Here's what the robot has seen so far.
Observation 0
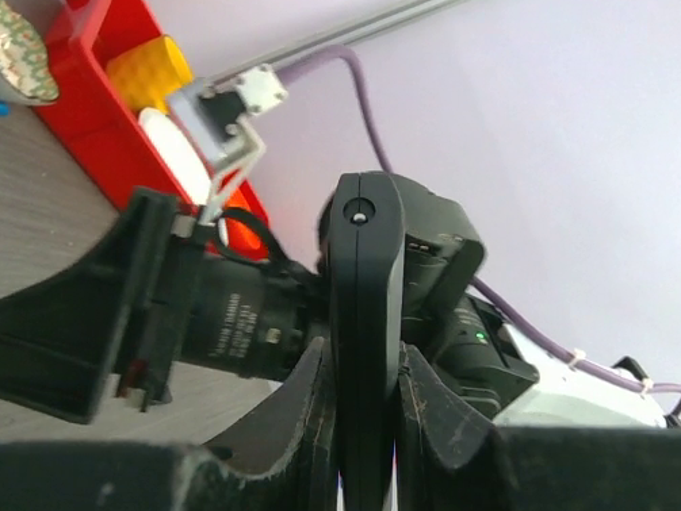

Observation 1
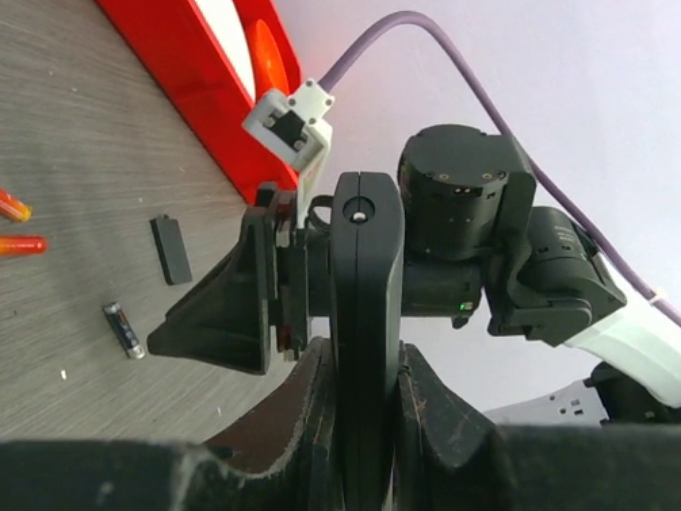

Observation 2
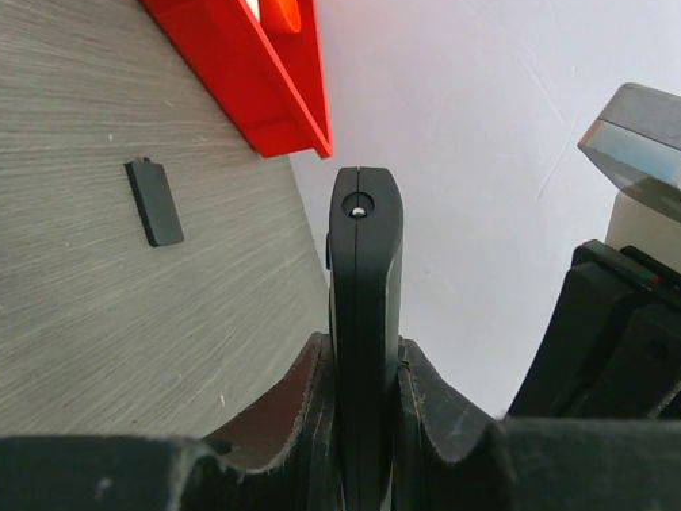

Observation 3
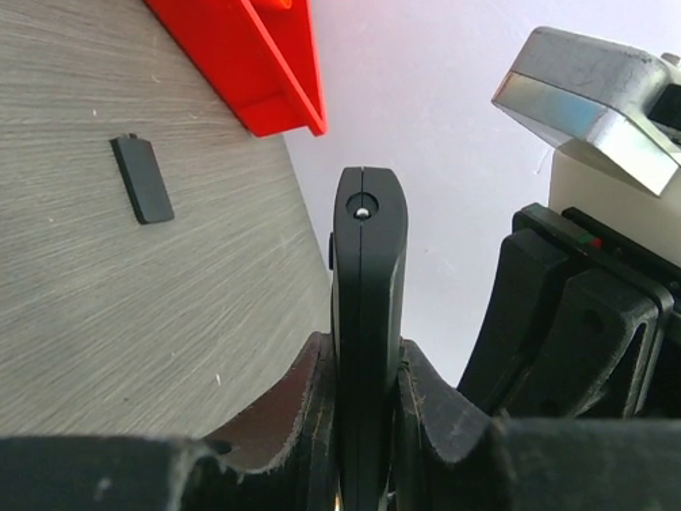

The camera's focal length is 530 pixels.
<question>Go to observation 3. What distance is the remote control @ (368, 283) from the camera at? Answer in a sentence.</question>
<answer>The range from the camera to the remote control @ (368, 283) is 9.5 cm.</answer>
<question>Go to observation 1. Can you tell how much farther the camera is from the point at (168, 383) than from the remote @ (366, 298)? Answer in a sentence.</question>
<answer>How much farther the point at (168, 383) is than the remote @ (366, 298) from the camera: 31.3 cm.</answer>
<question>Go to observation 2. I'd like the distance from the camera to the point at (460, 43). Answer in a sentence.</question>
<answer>The distance from the camera to the point at (460, 43) is 69.0 cm.</answer>
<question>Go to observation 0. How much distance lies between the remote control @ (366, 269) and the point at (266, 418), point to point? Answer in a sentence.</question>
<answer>Measured in 3D, the distance from the remote control @ (366, 269) to the point at (266, 418) is 3.0 cm.</answer>
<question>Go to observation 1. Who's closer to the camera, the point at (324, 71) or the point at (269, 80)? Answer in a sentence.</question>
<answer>Between the point at (324, 71) and the point at (269, 80), the one more in the foreground is the point at (269, 80).</answer>
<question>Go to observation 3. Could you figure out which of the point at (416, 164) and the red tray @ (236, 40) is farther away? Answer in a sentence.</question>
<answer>Of the point at (416, 164) and the red tray @ (236, 40), the one farther from the camera is the point at (416, 164).</answer>
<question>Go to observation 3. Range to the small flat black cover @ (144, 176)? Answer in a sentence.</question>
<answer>The range from the camera to the small flat black cover @ (144, 176) is 36.4 cm.</answer>
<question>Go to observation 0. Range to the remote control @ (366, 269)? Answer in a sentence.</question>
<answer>The z-distance from the camera to the remote control @ (366, 269) is 9.1 cm.</answer>
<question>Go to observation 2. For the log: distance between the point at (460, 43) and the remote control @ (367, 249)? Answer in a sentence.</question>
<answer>The Euclidean distance from the point at (460, 43) to the remote control @ (367, 249) measures 67.3 cm.</answer>
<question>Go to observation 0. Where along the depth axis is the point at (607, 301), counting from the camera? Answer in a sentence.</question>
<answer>The distance between the lens and the point at (607, 301) is 84.0 cm.</answer>
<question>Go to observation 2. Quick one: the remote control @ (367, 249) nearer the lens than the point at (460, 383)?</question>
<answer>yes</answer>
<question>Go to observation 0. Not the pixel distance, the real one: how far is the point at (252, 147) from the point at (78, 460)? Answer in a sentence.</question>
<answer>The distance of the point at (252, 147) from the point at (78, 460) is about 23.1 cm.</answer>
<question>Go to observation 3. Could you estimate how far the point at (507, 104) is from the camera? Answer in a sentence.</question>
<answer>The point at (507, 104) sits 13.8 cm from the camera.</answer>
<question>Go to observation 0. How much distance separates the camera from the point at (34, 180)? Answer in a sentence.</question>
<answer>The depth of the point at (34, 180) is 45.9 cm.</answer>
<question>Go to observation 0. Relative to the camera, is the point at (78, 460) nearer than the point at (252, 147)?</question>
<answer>yes</answer>
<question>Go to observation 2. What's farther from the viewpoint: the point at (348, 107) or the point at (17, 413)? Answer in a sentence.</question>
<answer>Of the point at (348, 107) and the point at (17, 413), the more distant from the viewpoint is the point at (348, 107).</answer>
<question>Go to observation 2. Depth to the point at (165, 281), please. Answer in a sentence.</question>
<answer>By my estimate, the point at (165, 281) is 36.1 cm from the camera.</answer>
